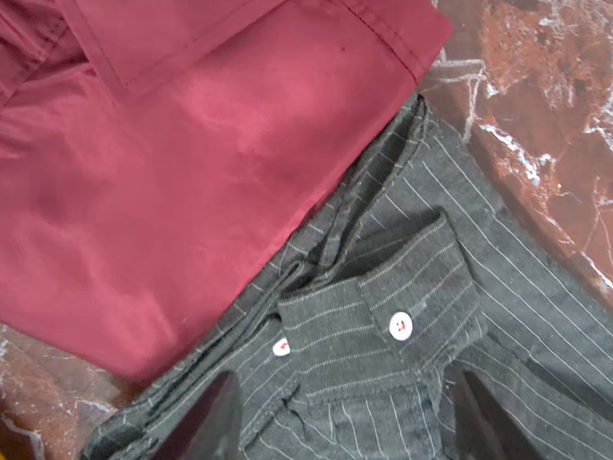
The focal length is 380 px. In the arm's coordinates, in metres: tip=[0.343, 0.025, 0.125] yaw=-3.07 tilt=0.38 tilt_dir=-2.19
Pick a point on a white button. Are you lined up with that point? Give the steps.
White button: at (400, 325)
Where the gripper would land: (299, 265)
Offset right in the image ≈ 0.052 m
Offset up in the image ≈ -0.036 m
Image right, in the arm's axes = (cos(yaw), sin(yaw)) = (cos(-3.07), sin(-3.07)) = (-0.997, -0.072)
Image up, in the arm's axes = (-sin(yaw), cos(yaw)) = (0.072, -0.997)
Move = offset right × image right + offset up × image up = 0.052 × (-0.997, -0.072) + (-0.036) × (0.072, -0.997) = (-0.054, 0.032) m
Target = tip + move = (0.343, 0.025) + (-0.054, 0.032) = (0.289, 0.057) m
Distance to move = √((-0.054)² + 0.032²) = 0.063 m
Lined up (within 0.02 m)? 0.063 ≥ 0.02, so no
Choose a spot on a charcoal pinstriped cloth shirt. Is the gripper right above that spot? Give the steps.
Charcoal pinstriped cloth shirt: at (415, 243)
Where the gripper would land: (299, 265)
Offset right in the image ≈ 0.059 m
Offset up in the image ≈ 0.003 m
Image right, in the arm's axes = (cos(yaw), sin(yaw)) = (cos(-3.07), sin(-3.07)) = (-0.997, -0.072)
Image up, in the arm's axes = (-sin(yaw), cos(yaw)) = (0.072, -0.997)
Move = offset right × image right + offset up × image up = 0.059 × (-0.997, -0.072) + 0.003 × (0.072, -0.997) = (-0.059, -0.007) m
Target = tip + move = (0.343, 0.025) + (-0.059, -0.007) = (0.284, 0.018) m
Distance to move = √((-0.059)² + (-0.007)²) = 0.059 m
Lined up (within 0.02 m)? 0.059 ≥ 0.02, so no
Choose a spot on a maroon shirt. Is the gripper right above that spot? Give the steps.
Maroon shirt: at (124, 40)
Where the gripper would land: (299, 265)
Offset right in the image ≈ -0.063 m
Offset up in the image ≈ 0.089 m
Image right, in the arm's axes = (cos(yaw), sin(yaw)) = (cos(-3.07), sin(-3.07)) = (-0.997, -0.072)
Image up, in the arm's axes = (-sin(yaw), cos(yaw)) = (0.072, -0.997)
Move = offset right × image right + offset up × image up = -0.063 × (-0.997, -0.072) + 0.089 × (0.072, -0.997) = (0.069, -0.084) m
Target = tip + move = (0.343, 0.025) + (0.069, -0.084) = (0.412, -0.059) m
Distance to move = √(0.069² + (-0.084)²) = 0.109 m
Lined up (within 0.02 m)? 0.109 ≥ 0.02, so no
